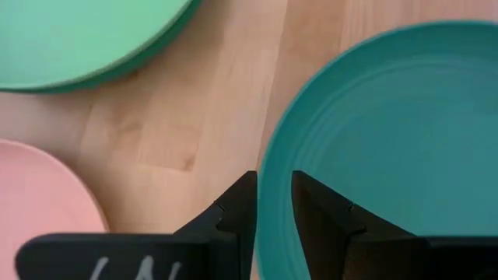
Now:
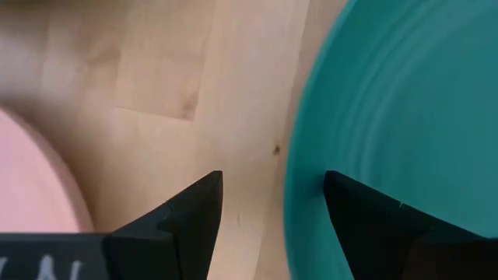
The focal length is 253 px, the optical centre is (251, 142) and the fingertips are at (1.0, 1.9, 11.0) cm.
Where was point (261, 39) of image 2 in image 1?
[239, 119]
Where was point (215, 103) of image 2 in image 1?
[208, 161]
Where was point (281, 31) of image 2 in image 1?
[251, 116]
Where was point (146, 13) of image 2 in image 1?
[163, 98]
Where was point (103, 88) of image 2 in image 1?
[128, 149]
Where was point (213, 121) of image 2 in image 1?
[206, 173]
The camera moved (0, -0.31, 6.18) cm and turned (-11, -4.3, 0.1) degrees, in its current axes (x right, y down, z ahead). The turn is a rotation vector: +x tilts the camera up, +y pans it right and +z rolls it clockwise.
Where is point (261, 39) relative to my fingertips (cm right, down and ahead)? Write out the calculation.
In image 1: (239, 119)
Lens distortion: small
Corrected for the turn = (239, 119) rotated by (11, 4.3, -0.1) degrees = (258, 69)
Shift in y = 69 - 39 = 30 px
Pixels from centre = 69 - 142 = -73 px
Depth = (focal length × move down - pixels from centre × move ahead) / shift = (253 × (-0.31) - (-73) × 6.18) / 30 = (-78.43 - (-451.14)) / 30 = 372.71 / 30 = 12.4 cm
Right of the camera = (x - centre x) × depth / focal length = (261 - 251) × 12.4 / 253 = 0.5 cm
Down from the camera = (y - centre y) × depth / focal length = (39 - 142) × 12.4 / 253 = -5.0 cm
Offset = (right, down, depth) - fingertips = (0.5, -5.0, 12.4) - (1.0, 1.9, 11.0) = (-0.5, -6.9, 1.4) cm
Between the fingers? no
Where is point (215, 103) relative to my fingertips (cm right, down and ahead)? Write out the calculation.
In image 1: (208, 161)
Lens distortion: small
Corrected for the turn = (208, 161) rotated by (11, 4.3, -0.1) degrees = (227, 112)
Shift in x = 227 - 215 = 12 px
Pixels from centre = 227 - 251 = -24 px
Depth = (focal length × move right - pixels from centre × move ahead) / shift = (253 × 0 - (-24) × 6.18) / 12 = (0 - (-148.32)) / 12 = 148.32 / 12 = 12.4 cm
Right of the camera = (x - centre x) × depth / focal length = (215 - 251) × 12.4 / 253 = -1.8 cm
Down from the camera = (y - centre y) × depth / focal length = (103 - 142) × 12.4 / 253 = -1.9 cm
Offset = (right, down, depth) - fingertips = (-1.8, -1.9, 12.4) - (1.0, 1.9, 11.0) = (-2.8, -3.8, 1.4) cm
Between the fingers? no
